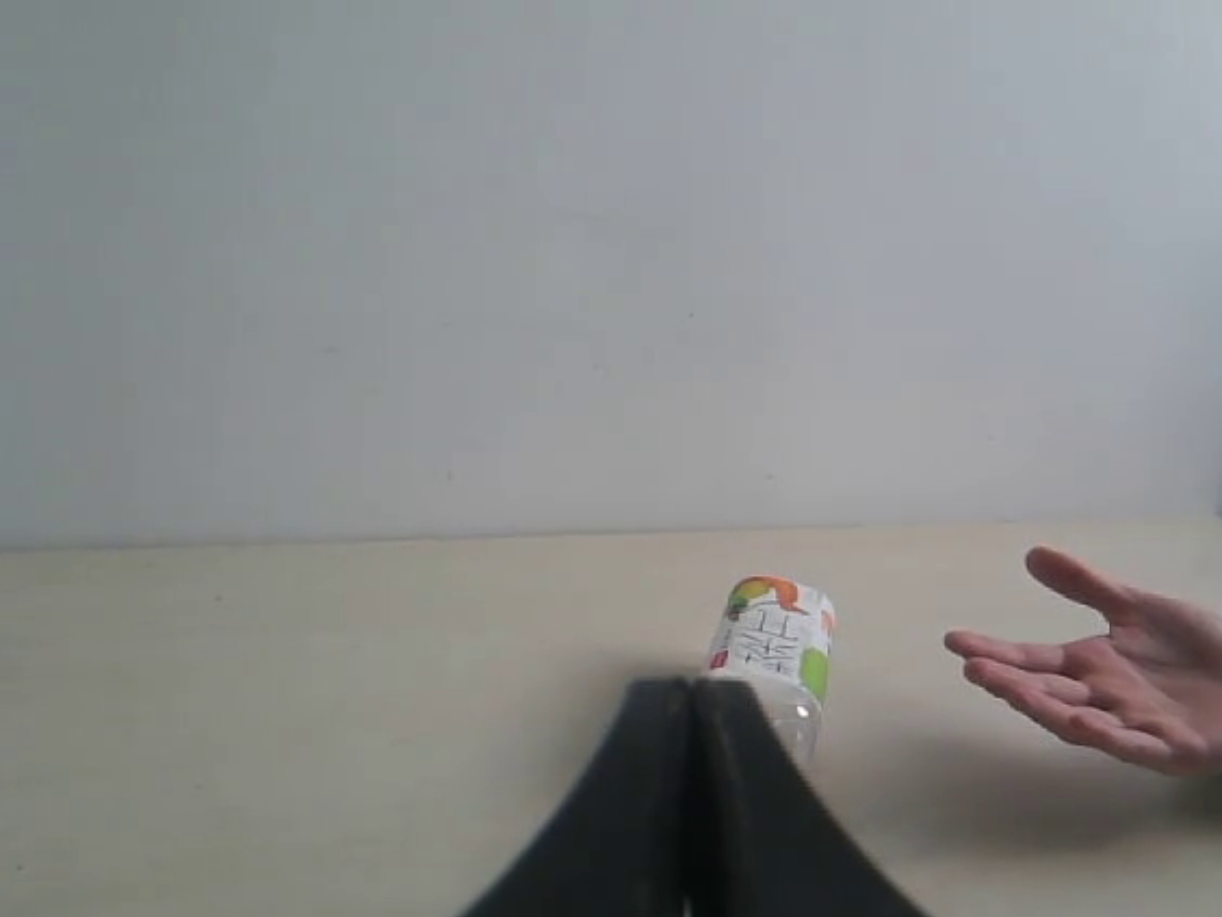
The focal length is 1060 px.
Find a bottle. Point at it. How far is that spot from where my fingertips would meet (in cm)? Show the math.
Where the fingertips would meet: at (704, 756), depth ≈ 12.0 cm
Bottle: at (772, 644), depth ≈ 51.6 cm
Forward = object depth - fingertip depth = 51.6 - 12.0 = 39.6 cm
Right of the fingertips ≈ 3.8 cm
Down from the fingertips ≈ 5.2 cm
Total distance = √(forward² + right² + down²) = √(39.6² + 3.8² + 5.2²) = 40.1 cm
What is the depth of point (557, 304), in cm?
66.8
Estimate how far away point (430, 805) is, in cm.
45.6
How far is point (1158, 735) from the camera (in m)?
0.482
